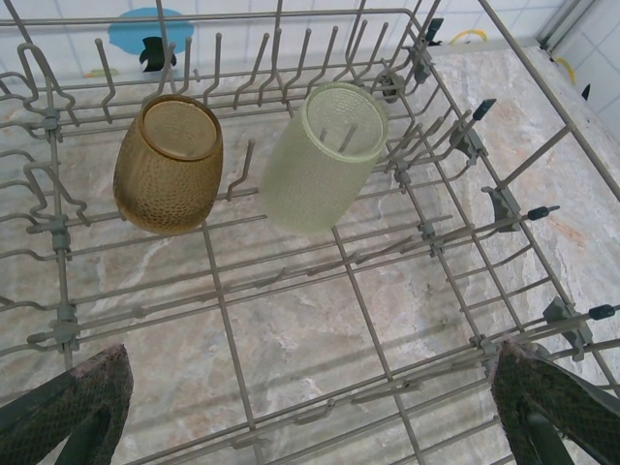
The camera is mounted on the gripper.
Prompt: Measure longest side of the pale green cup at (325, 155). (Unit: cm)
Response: 12.4 cm

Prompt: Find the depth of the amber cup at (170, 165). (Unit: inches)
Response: 8.7 in

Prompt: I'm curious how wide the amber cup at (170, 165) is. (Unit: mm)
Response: 64 mm

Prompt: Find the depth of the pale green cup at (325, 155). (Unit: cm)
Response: 23.1 cm

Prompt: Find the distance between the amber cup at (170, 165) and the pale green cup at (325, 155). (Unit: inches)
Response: 3.6 in

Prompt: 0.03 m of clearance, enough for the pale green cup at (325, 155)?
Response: no

